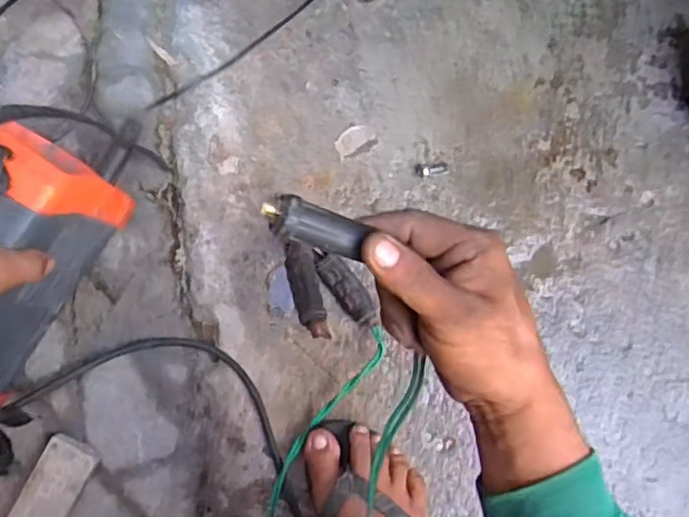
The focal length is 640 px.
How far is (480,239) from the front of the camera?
338 mm

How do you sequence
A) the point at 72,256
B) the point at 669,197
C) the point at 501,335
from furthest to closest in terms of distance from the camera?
the point at 669,197 > the point at 72,256 > the point at 501,335

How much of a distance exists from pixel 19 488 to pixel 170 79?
425 mm

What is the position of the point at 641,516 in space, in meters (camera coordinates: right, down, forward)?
(0.299, 0.260, 0.649)

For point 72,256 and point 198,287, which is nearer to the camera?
point 72,256

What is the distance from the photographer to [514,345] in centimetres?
32.8

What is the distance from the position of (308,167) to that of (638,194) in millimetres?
349

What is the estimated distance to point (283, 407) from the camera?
0.625 meters

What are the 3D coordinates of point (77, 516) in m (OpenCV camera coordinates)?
(-0.257, 0.249, 0.600)

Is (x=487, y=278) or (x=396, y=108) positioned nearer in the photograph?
(x=487, y=278)

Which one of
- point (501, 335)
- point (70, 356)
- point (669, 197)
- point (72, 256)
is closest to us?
point (501, 335)

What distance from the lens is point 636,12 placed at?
0.708 metres

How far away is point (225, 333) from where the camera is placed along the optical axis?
24.68 inches

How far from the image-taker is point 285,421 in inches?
24.55

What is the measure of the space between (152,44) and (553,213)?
1.471 ft

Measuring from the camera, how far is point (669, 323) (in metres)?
0.672

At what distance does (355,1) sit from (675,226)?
0.412 metres

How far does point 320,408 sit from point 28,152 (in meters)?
0.351

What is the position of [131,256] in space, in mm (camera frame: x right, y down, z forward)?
(-210, -2, 618)

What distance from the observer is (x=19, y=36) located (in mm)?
634

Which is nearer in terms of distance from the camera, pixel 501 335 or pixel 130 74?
pixel 501 335

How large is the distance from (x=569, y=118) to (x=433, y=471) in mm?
394

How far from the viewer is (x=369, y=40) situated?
674 mm
